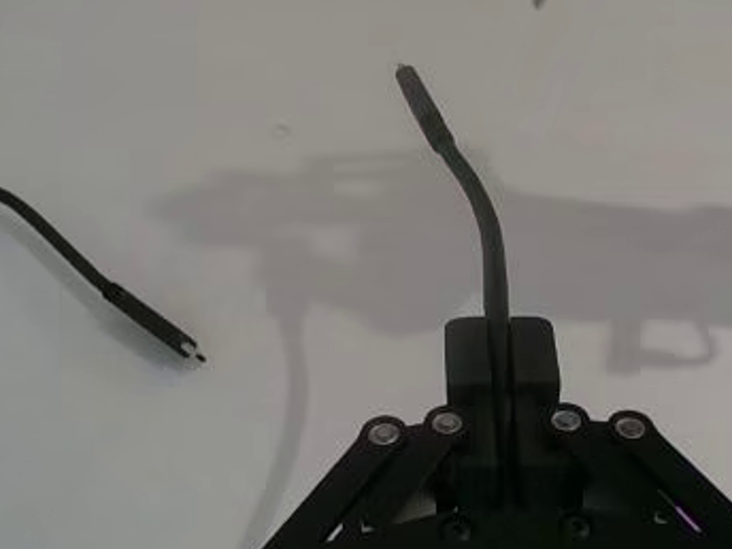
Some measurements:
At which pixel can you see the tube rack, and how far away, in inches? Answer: No tube rack in view, so I can't say.
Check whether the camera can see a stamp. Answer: nope
